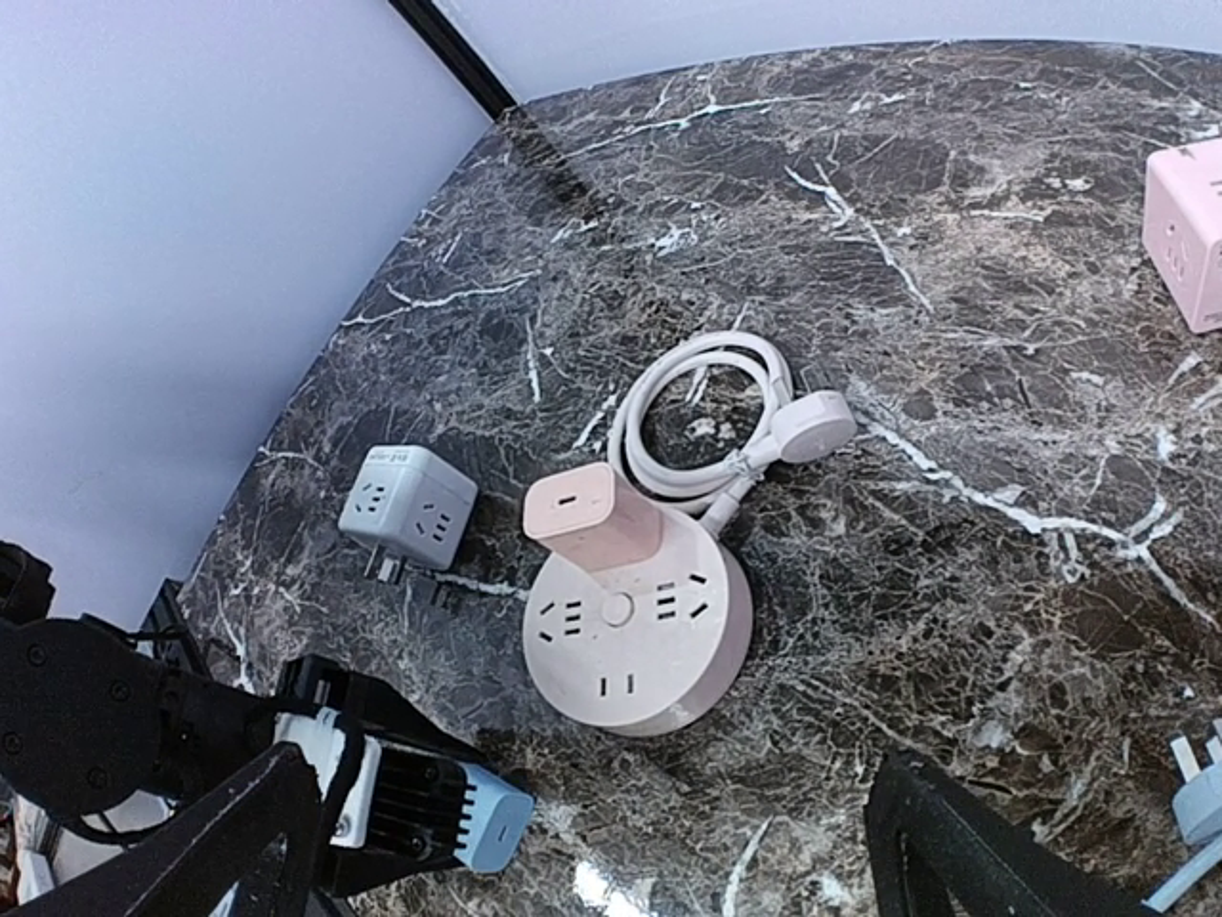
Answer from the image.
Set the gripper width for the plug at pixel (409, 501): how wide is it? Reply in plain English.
A gripper closing on the plug at pixel (409, 501) needs an opening of about 7.1 cm.

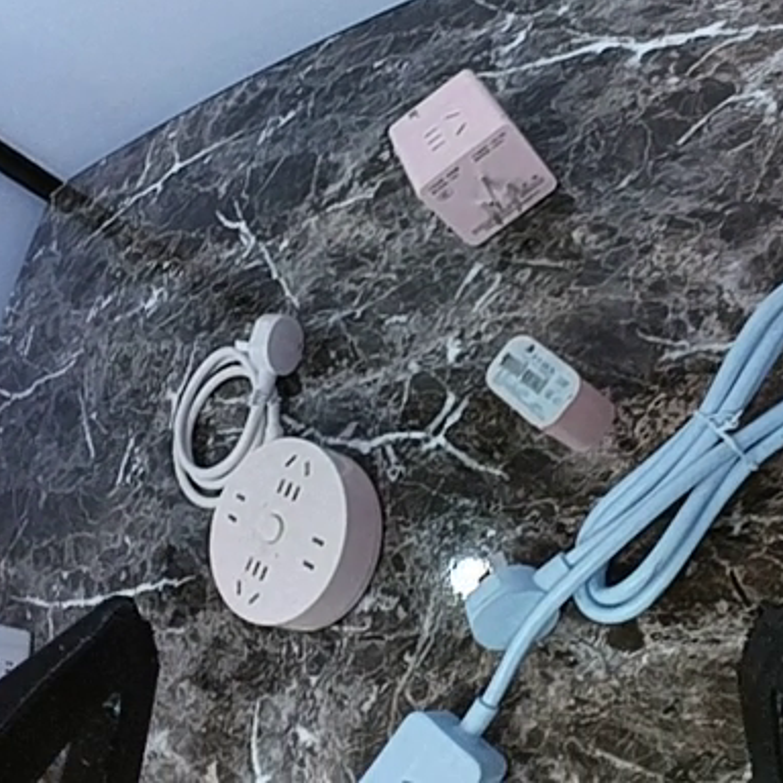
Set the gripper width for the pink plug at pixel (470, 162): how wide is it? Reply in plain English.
A gripper closing on the pink plug at pixel (470, 162) needs an opening of about 5.9 cm.

